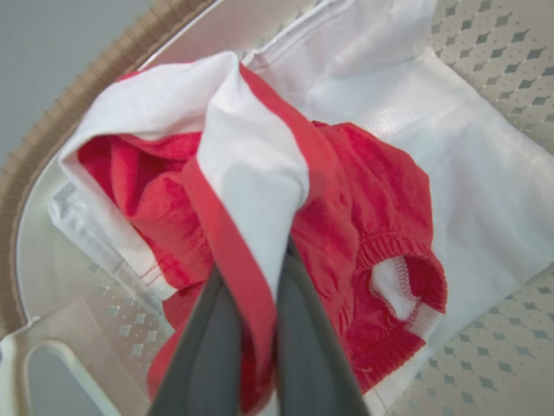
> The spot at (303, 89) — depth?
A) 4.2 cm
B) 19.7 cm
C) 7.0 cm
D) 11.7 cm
B) 19.7 cm
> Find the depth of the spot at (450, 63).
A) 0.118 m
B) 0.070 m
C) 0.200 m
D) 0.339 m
C) 0.200 m
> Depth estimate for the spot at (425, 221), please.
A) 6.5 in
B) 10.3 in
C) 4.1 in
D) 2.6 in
A) 6.5 in
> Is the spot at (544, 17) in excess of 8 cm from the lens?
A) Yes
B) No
A) Yes
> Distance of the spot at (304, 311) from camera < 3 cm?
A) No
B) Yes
A) No
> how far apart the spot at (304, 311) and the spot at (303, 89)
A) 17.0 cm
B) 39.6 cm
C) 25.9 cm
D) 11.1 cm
A) 17.0 cm
